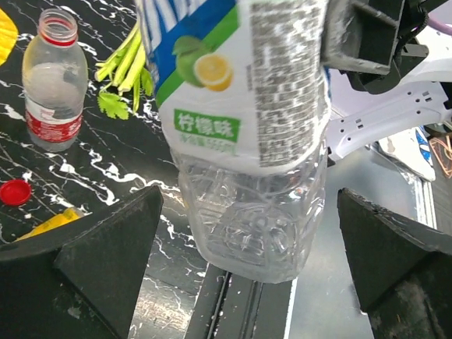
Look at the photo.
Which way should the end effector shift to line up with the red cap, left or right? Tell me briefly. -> For the red cap, it's left.
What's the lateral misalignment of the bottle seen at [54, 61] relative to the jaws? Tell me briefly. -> My estimate is 199 mm to the left.
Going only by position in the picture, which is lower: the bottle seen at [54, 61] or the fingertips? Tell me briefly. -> The fingertips are lower in the picture.
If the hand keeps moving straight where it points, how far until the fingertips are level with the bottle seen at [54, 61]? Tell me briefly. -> The bottle seen at [54, 61] is 187 mm ahead.
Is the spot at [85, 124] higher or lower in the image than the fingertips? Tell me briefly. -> The spot at [85, 124] is higher in the image.
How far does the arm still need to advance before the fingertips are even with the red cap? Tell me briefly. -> Looks like 132 mm.
